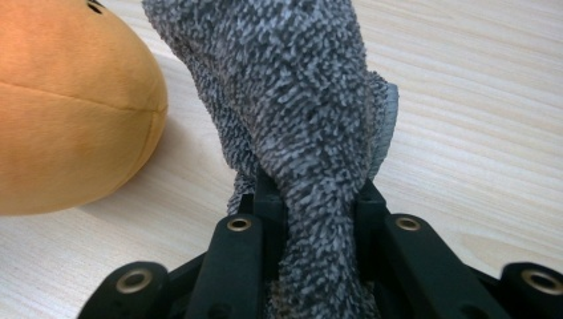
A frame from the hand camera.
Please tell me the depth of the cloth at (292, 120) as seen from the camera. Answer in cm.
7.3 centimeters

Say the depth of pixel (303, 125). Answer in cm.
7.3 centimeters

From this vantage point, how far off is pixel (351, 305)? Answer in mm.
72 millimeters

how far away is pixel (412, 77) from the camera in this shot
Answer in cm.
20.8 centimeters

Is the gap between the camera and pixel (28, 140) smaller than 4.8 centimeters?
no

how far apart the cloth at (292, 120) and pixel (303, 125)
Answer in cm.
0.3 centimeters

